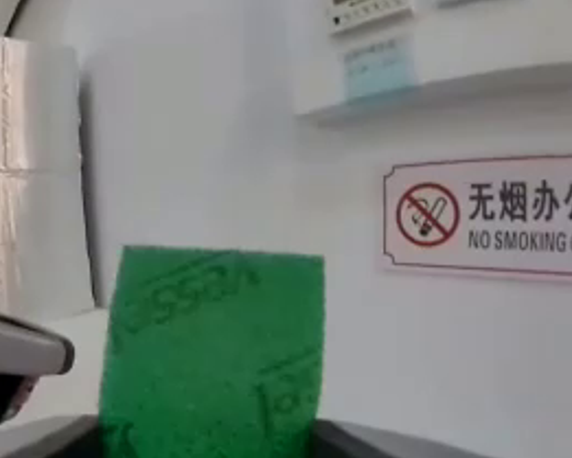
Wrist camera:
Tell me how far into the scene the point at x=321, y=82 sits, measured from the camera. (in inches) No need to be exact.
Roughly 14 inches from the viewpoint.
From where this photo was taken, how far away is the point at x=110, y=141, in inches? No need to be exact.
27 inches from the camera.
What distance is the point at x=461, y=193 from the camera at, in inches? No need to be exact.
13 inches.
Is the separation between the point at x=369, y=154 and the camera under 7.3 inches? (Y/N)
N
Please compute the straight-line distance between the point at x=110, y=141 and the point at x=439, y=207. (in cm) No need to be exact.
Roughly 69 centimetres in a straight line.
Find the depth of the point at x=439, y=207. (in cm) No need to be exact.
The point at x=439, y=207 sits about 35 centimetres away.
